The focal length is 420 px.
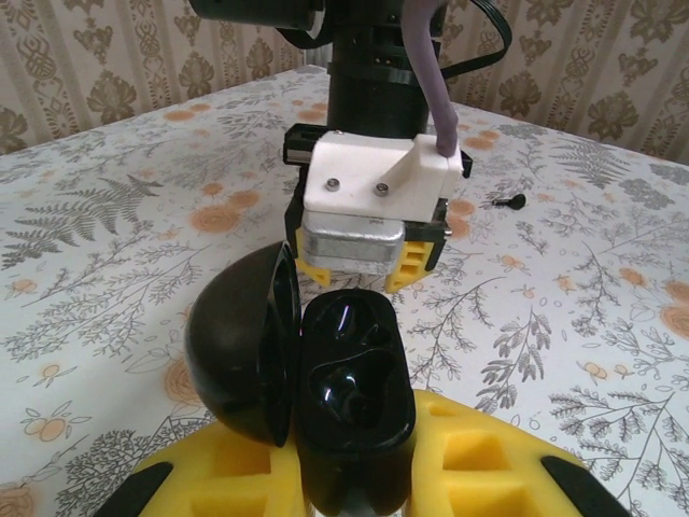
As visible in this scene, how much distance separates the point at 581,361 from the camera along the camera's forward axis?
28.5 cm

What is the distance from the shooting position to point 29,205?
0.387 metres

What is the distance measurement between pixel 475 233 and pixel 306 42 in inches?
9.48

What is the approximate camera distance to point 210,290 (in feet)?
0.242

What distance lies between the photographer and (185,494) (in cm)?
5.6

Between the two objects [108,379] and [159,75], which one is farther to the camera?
[159,75]

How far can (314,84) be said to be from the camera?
0.719 metres

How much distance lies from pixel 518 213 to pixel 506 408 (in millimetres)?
238

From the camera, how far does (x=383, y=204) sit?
16.6 centimetres

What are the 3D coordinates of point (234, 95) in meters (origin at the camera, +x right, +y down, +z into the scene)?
(-0.179, -0.256, 0.654)

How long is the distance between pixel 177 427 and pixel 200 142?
0.379 m

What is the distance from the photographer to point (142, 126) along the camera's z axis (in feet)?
1.772

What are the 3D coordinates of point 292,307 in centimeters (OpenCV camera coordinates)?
(-1.2, 1.0, 8.9)

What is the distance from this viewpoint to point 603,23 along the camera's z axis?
0.573 metres

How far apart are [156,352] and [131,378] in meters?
0.022

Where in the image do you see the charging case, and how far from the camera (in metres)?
(350, 405), 0.073 metres

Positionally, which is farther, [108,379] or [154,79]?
[154,79]

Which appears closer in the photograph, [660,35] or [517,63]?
[660,35]
